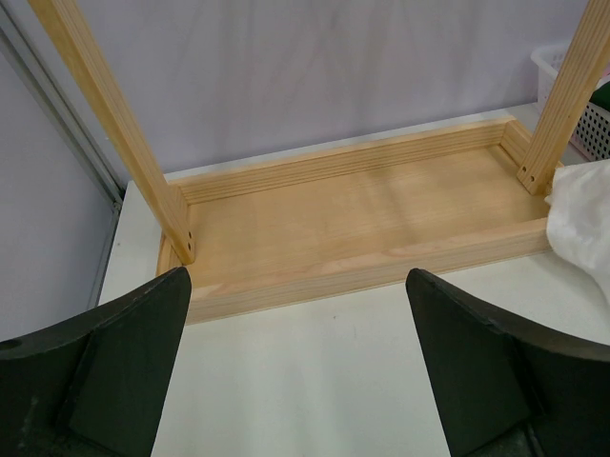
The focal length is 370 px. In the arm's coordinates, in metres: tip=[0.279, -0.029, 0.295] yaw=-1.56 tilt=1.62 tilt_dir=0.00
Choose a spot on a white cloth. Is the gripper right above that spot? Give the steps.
White cloth: at (579, 200)
Where the gripper would land: (338, 452)
Error right in the image ≈ 0.297 m
Error up in the image ≈ 0.232 m
Image right, in the arm's axes = (cos(yaw), sin(yaw)) = (cos(-1.56), sin(-1.56)) = (0.011, -1.000)
Image up, in the arm's axes = (-sin(yaw), cos(yaw)) = (1.000, 0.011)
Move = error right × image right + error up × image up = 0.297 × (0.011, -1.000) + 0.232 × (1.000, 0.011) = (0.235, -0.294) m
Goal = tip + move = (0.279, -0.029) + (0.235, -0.294) = (0.514, -0.323) m
Length of the move = √(0.235² + (-0.294)²) = 0.376 m
Lined up (within 0.02 m)? 0.376 ≥ 0.02, so no
